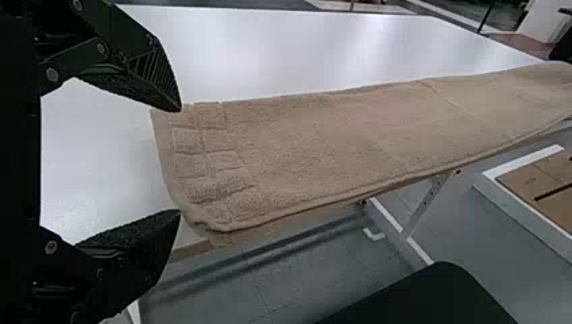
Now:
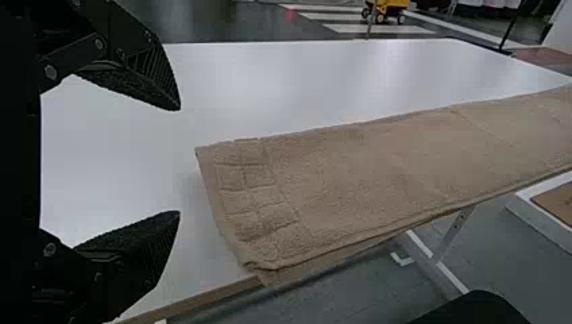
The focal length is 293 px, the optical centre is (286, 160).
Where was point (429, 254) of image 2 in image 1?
[400, 229]
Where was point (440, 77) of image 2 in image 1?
[415, 52]
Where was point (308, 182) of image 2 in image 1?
[270, 148]
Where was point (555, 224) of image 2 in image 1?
[515, 202]
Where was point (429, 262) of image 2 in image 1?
[399, 237]
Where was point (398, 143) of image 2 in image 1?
[367, 113]
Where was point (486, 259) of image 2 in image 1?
[451, 235]
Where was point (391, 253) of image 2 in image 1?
[364, 228]
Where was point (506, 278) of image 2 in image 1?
[468, 252]
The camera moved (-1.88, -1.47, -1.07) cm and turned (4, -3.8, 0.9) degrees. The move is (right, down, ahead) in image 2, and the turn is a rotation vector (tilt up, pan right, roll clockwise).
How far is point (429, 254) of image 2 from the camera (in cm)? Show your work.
Same point in image 1: (400, 229)
Lens distortion: small
With the camera's turn undone = (400, 229) rotated by (-4, 3.8, -0.9) degrees = (427, 251)
Parallax in y = 251 - 254 = -3 px, too small to triangulate
Estimated depth ≈ 111.7 cm
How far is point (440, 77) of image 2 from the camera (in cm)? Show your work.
Same point in image 1: (415, 52)
Lens distortion: small
With the camera's turn undone = (415, 52) rotated by (-4, 3.8, -0.9) degrees = (434, 70)
Parallax in y = 70 - 77 = -7 px, too small to triangulate
Estimated depth ≈ 64.1 cm
